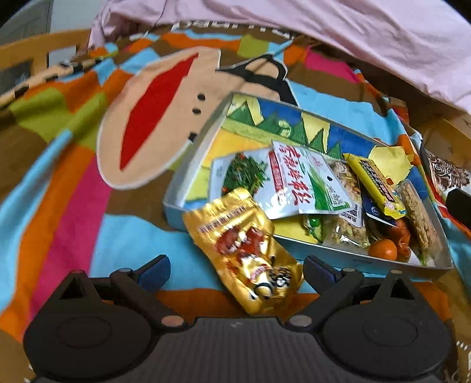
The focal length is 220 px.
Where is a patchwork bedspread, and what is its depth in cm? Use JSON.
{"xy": [70, 182], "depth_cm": 16.0}
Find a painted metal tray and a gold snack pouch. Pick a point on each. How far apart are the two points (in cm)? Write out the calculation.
Painted metal tray: at (176, 189), depth ~ 19.1 cm
Gold snack pouch: at (245, 250), depth ~ 14.8 cm
Difference across the image ~ 7.5 cm
Depth difference = 19.1 - 14.8 = 4.3 cm
Total distance = sqrt(difference across the image**2 + depth difference**2) = sqrt(7.5**2 + 4.3**2) = 8.6 cm
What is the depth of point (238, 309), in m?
0.144
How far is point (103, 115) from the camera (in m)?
0.226
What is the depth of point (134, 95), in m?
0.267
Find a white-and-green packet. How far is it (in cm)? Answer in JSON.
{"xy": [297, 182], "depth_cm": 20.5}
